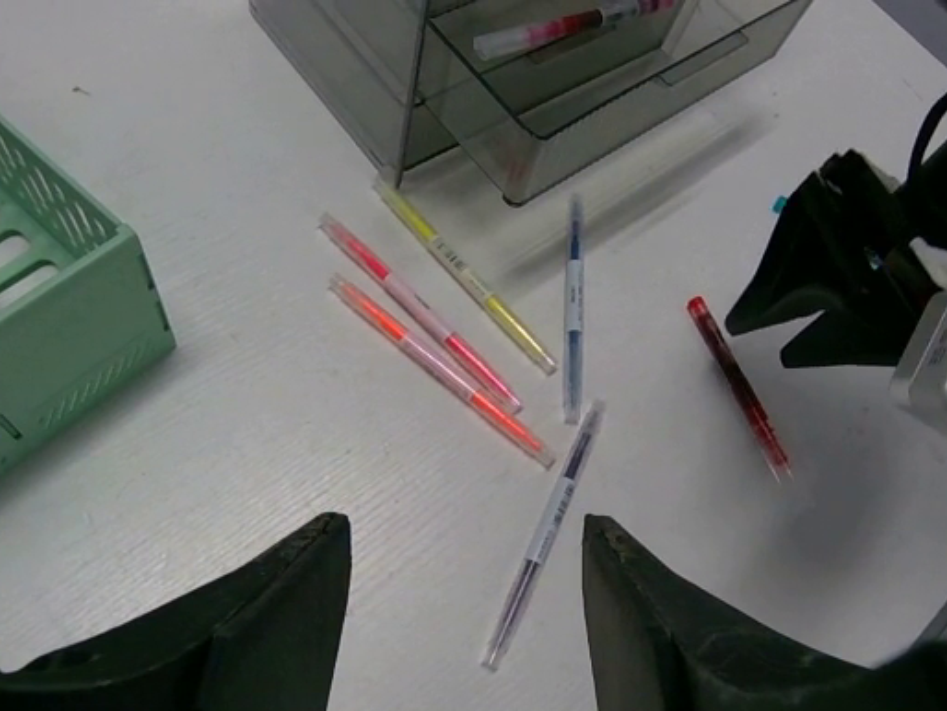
Prompt: Suppose the blue pen at (573,275) is dragged straight away from the pink-red pen at (398,290). Which way does it move in the camera's view, left or right?
Response: right

Prompt: If the pink-red pen at (398,290) were pushed farther away from the gripper in the camera view, which side of the gripper would it end up on, right or left?
Response: left

